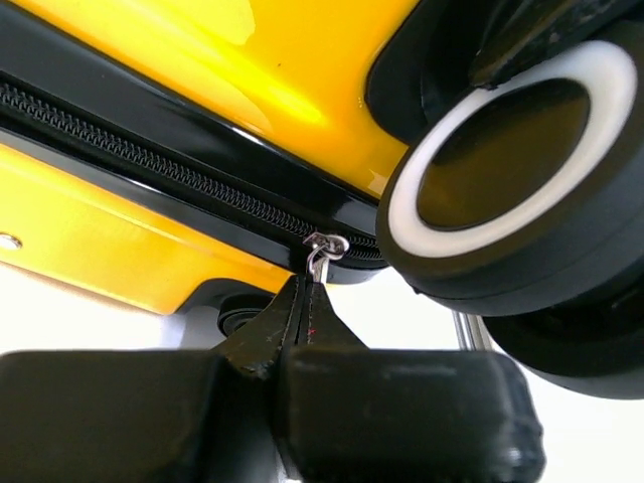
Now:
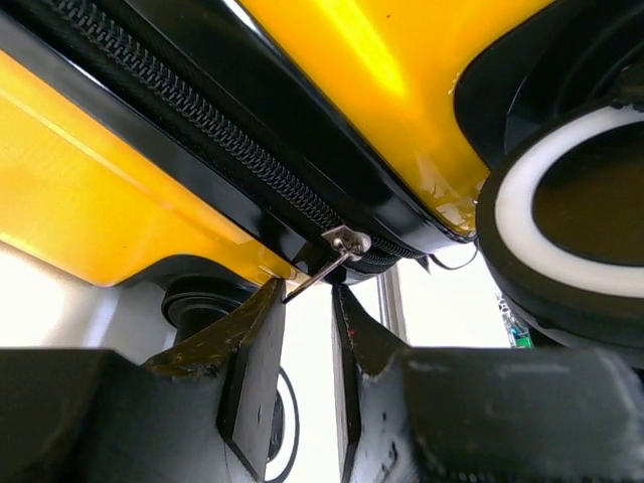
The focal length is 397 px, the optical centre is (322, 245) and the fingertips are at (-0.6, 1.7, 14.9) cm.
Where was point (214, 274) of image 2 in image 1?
[248, 291]
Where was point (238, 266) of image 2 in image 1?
[256, 280]
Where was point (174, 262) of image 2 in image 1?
[209, 285]
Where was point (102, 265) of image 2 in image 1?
[160, 297]
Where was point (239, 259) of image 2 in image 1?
[254, 274]
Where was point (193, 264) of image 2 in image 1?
[224, 285]
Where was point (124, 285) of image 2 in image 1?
[181, 311]
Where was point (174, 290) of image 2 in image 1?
[224, 309]
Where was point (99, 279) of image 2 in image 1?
[163, 309]
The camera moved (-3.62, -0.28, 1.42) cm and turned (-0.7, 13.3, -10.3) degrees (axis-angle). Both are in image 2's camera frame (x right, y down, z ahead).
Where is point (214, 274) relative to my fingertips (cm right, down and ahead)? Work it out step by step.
Same point in image 1: (248, 291)
Lens distortion: small
Corrected for the turn = (248, 291) rotated by (0.7, -13.3, 10.3) degrees = (140, 266)
Shift in x = 140 - 214 = -74 px
Pixels from centre = 140 - 322 = -182 px
Depth = (focal length · move right - pixels from centre · move ahead) / shift = (397 · (-3.62) - (-182) · 1.42) / (-74) = (-1437.14 - (-258.44)) / (-74) = -1178.7 / (-74) = 15.9 cm
Right of the camera = (x - centre x) · depth / focal length = (214 - 322) · 15.9 / 397 = -4.3 cm
Down from the camera = (y - centre y) · depth / focal length = (274 - 245) · 15.9 / 397 = 1.2 cm
Offset = (right, down, depth) - fingertips = (-4.3, 1.2, 15.9) - (-0.6, 1.7, 14.9) = (-3.7, -0.5, 1.0) cm
Would closing now pinch that exact spot? maybe
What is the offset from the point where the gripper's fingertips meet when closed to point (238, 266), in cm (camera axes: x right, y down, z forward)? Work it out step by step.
Same point in image 1: (256, 280)
Lens distortion: small
Corrected for the turn = (256, 280) rotated by (0.7, -13.3, 10.3) degrees = (151, 256)
Shift in x = 151 - 238 = -87 px
Pixels from centre = 151 - 322 = -171 px
Depth = (focal length · move right - pixels from centre · move ahead) / shift = (397 · (-3.62) - (-171) · 1.42) / (-87) = (-1437.14 - (-242.82)) / (-87) = -1194.32 / (-87) = 13.7 cm
Right of the camera = (x - centre x) · depth / focal length = (238 - 322) · 13.7 / 397 = -2.9 cm
Down from the camera = (y - centre y) · depth / focal length = (266 - 245) · 13.7 / 397 = 0.7 cm
Offset = (right, down, depth) - fingertips = (-2.9, 0.7, 13.7) - (-0.6, 1.7, 14.9) = (-2.3, -1.0, -1.2) cm
Would closing now pinch that exact spot? maybe
